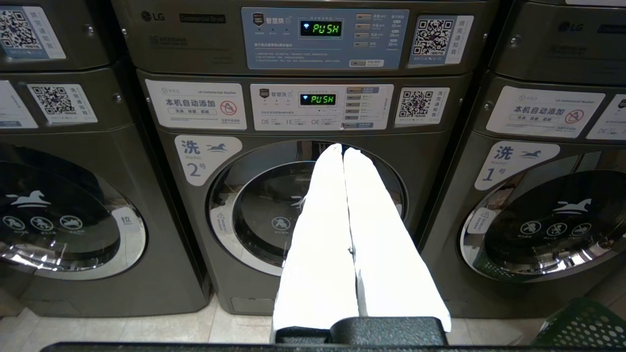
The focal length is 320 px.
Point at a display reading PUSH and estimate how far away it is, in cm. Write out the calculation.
Location: (314, 28)
Edge pixels: (300, 28), (341, 28)
Apparent size = 341 - 300 = 41 px
True size ~ 7.0 cm
Distance from the camera = focal length * true size / apparent size = 320 * 7.0 / 41 = 54.6 cm
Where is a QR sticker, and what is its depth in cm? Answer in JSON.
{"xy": [61, 98], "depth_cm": 62.8}
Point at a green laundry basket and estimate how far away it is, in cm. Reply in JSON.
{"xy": [583, 325], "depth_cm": 102.3}
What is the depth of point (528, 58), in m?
0.591
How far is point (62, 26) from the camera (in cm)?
54.8
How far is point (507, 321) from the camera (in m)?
1.266
